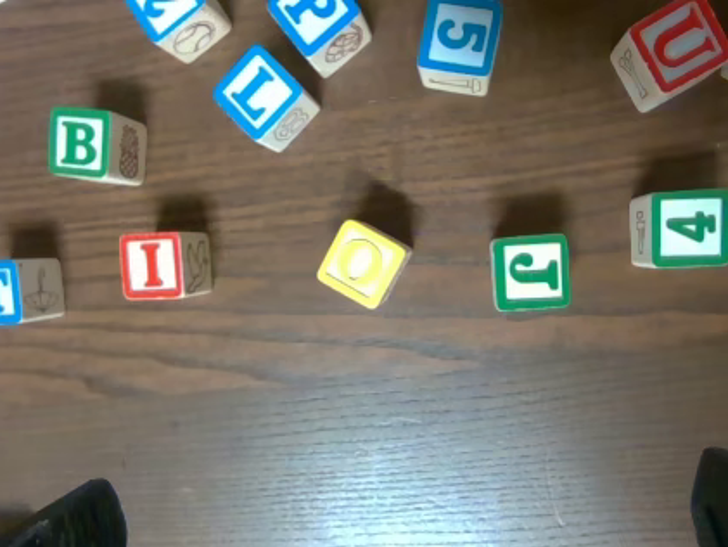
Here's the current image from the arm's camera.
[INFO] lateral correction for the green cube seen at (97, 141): left by 13.2 centimetres
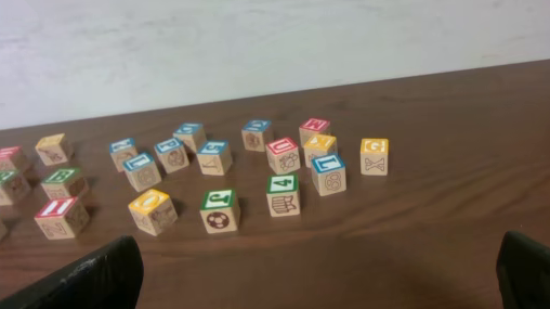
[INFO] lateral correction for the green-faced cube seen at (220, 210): left by 9.0 centimetres
